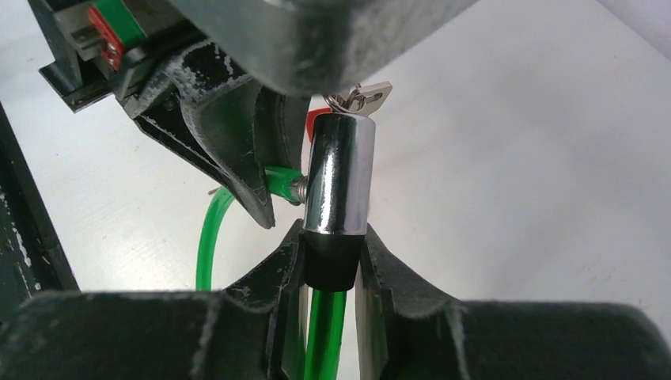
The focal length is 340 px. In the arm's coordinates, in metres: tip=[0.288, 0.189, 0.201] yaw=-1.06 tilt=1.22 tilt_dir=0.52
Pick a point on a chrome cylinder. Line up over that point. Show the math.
Chrome cylinder: at (343, 140)
Where the gripper would land: (334, 228)
Gap right in the image ≈ 0.005 m
Gap up in the image ≈ 0.021 m
Image right, in the arm's axes = (cos(yaw), sin(yaw)) = (cos(-1.06), sin(-1.06)) = (0.489, -0.872)
Image up, in the arm's axes = (-sin(yaw), cos(yaw)) = (0.872, 0.489)
Move = gap right * image right + gap up * image up = 0.005 * (0.489, -0.872) + 0.021 * (0.872, 0.489) = (0.021, 0.006) m
Target = tip + move = (0.288, 0.189) + (0.021, 0.006) = (0.309, 0.195) m
Length of the move = sqrt(0.021^2 + 0.006^2) = 0.022 m
Lined up before moving (within 0.02 m)? 0.022 >= 0.02, so no
